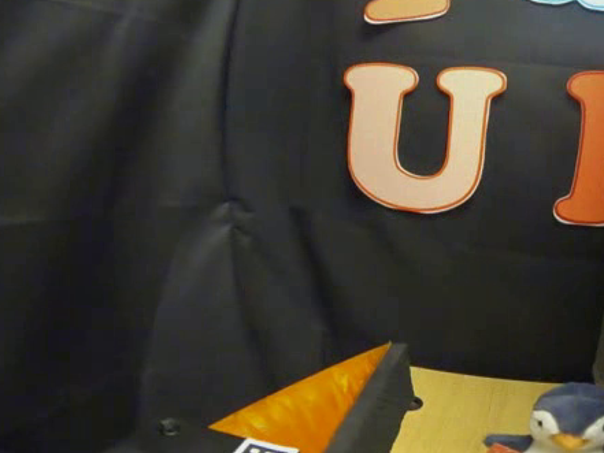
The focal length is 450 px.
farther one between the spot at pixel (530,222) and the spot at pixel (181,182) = the spot at pixel (181,182)
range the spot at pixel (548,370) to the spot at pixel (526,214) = 14.9 inches
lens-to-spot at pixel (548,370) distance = 29.2 inches
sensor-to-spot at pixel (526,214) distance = 27.3 inches
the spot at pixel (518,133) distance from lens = 26.6 inches
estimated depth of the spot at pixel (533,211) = 27.0 inches
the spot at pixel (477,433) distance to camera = 24.5 inches
